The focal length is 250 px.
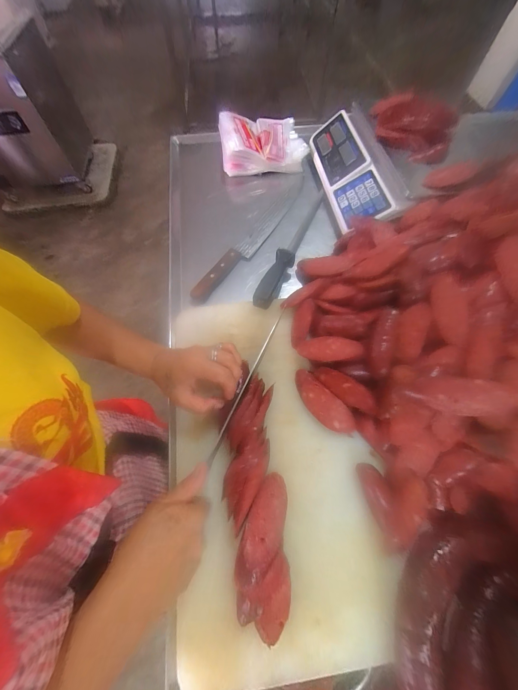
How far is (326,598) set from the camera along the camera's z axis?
0.263 meters

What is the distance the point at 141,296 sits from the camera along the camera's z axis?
5.099ft

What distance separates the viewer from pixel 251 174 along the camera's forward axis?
0.602m

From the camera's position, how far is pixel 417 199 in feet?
1.497

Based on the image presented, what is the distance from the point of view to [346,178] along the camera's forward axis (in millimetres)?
534

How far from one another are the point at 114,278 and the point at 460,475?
1863 mm

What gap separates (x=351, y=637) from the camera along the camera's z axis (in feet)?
0.829

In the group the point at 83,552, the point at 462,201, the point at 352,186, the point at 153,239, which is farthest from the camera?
the point at 153,239

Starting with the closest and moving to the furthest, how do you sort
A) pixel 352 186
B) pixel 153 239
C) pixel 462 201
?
pixel 462 201 → pixel 352 186 → pixel 153 239

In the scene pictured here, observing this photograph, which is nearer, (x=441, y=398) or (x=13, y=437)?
(x=13, y=437)

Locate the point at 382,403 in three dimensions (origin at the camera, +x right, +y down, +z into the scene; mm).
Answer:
(156, 74, 319)

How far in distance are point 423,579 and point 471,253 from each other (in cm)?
38.2

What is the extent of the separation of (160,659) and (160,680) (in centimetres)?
5.1

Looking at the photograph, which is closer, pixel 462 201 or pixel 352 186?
pixel 462 201

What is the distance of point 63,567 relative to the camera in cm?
19.3

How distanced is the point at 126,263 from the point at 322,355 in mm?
1705

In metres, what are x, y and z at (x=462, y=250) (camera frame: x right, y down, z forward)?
(0.276, -0.129, 0.343)

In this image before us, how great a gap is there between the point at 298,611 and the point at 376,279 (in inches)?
16.35

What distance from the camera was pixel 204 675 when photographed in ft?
0.800

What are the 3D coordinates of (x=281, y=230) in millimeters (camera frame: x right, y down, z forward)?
(48, -247, 544)

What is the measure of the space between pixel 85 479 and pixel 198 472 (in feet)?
0.347

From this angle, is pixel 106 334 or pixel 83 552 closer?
pixel 83 552

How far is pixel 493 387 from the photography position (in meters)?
0.269
